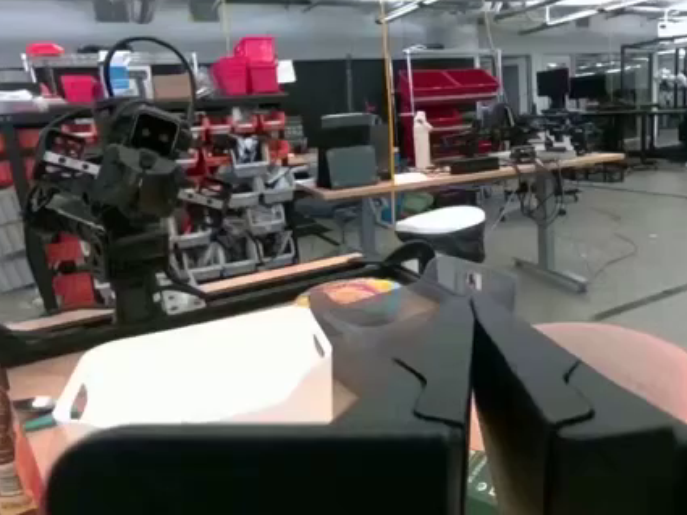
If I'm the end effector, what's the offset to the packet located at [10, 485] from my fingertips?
284 millimetres to the left, 228 millimetres down, 166 millimetres forward.
